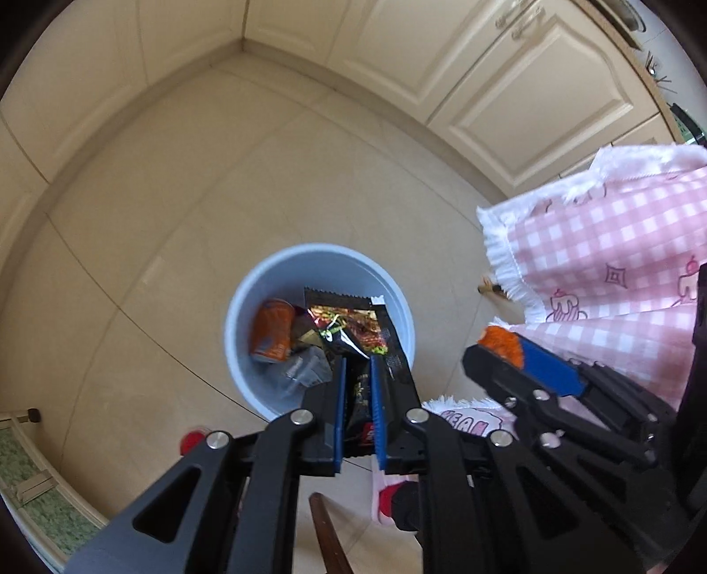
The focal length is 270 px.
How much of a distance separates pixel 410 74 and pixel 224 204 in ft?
2.09

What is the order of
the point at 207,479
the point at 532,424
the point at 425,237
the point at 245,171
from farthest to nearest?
the point at 425,237
the point at 245,171
the point at 532,424
the point at 207,479

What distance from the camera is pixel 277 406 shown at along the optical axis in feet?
1.07

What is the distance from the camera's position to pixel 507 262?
0.24 metres

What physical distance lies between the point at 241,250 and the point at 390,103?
0.67m

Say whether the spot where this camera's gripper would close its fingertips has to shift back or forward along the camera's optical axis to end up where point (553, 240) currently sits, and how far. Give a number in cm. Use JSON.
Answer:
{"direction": "forward", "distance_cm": 6.3}

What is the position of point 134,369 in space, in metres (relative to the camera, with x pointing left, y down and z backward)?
(0.468, 0.156, -0.422)

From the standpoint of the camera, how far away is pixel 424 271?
0.70m

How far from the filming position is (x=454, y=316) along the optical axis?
701 mm

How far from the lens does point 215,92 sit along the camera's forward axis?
0.62 meters

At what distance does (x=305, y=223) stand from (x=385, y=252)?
0.692 feet

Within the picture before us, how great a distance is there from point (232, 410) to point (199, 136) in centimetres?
71.3

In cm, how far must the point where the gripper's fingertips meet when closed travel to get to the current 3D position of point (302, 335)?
29.1

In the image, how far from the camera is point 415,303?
668mm

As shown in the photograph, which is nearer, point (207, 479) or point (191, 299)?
point (207, 479)

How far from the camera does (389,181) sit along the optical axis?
2.400 ft

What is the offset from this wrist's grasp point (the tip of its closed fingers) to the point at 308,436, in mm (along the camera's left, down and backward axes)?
(14, 7, 59)

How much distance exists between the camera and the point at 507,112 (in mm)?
541

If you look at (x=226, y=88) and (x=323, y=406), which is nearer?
(x=323, y=406)

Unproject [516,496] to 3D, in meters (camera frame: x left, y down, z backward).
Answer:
(-0.038, 0.047, -0.042)

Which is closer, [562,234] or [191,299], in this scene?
[562,234]

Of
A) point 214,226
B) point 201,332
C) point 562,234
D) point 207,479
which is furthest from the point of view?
point 214,226

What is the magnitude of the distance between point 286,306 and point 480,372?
0.35m

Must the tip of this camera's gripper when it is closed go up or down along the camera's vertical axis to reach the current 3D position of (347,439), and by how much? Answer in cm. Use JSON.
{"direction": "down", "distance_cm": 2.0}

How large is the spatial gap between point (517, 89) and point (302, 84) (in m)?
0.70

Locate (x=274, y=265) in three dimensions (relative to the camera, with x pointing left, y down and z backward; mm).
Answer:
(99, -37, -321)

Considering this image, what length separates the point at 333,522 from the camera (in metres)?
0.48
